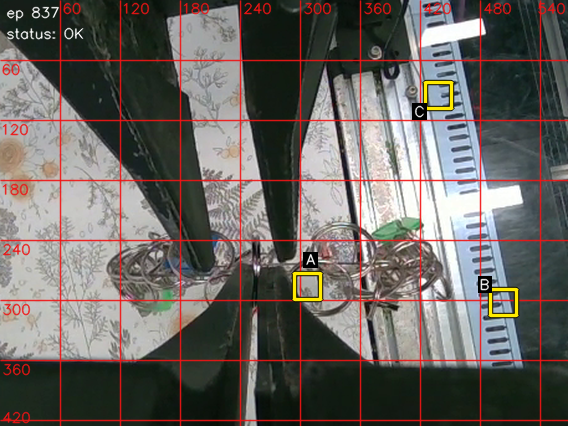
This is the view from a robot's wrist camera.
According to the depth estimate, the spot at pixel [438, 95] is 492 mm from the camera.
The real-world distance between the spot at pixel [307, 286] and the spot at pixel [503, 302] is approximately 186 mm.
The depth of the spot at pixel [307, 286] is 484 mm.
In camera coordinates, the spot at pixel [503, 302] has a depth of 462 mm.
